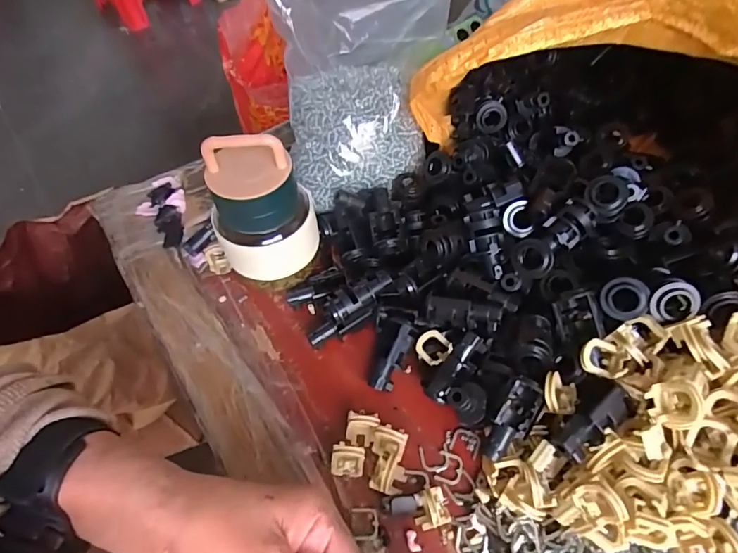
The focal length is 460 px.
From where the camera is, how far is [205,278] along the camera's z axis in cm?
39.7

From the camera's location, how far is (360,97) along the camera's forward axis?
367 millimetres

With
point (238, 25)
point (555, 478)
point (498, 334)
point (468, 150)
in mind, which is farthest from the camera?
point (238, 25)

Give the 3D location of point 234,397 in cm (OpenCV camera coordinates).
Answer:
(-9.5, 8.5, 31.9)

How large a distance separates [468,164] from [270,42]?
22.68 inches

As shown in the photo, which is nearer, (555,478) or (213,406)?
(555,478)

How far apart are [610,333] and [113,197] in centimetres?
44.1

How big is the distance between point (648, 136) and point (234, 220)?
1.364 ft

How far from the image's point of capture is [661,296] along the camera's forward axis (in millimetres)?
271

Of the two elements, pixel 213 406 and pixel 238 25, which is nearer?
pixel 213 406

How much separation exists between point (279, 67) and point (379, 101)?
1.733ft

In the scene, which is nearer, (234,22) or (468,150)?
(468,150)

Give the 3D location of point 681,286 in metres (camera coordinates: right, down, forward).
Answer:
(0.184, 0.006, 0.268)

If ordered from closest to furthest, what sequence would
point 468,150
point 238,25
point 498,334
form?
point 498,334 < point 468,150 < point 238,25

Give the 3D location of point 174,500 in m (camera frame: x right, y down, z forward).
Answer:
(-0.092, 0.106, 0.215)

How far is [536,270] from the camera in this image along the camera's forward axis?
0.303 metres

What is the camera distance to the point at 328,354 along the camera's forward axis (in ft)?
1.152

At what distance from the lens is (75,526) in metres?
0.237

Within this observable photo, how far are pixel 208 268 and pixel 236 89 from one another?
360 mm

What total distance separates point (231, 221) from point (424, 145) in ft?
0.598

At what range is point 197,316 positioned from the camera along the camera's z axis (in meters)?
0.359

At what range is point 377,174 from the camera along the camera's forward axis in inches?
15.15

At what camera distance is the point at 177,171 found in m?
0.444
